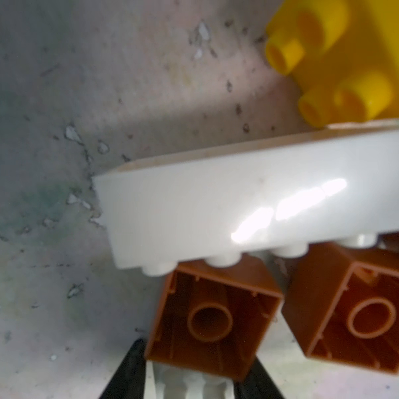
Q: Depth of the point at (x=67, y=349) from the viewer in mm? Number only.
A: 89
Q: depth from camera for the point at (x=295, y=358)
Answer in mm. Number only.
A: 96
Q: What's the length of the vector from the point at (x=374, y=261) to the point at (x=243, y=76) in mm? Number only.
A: 61
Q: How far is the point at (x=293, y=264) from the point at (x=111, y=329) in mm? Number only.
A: 76
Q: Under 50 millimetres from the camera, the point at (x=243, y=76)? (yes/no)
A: No.
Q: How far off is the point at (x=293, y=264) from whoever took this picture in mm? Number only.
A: 84
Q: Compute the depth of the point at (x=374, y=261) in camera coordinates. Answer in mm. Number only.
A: 62
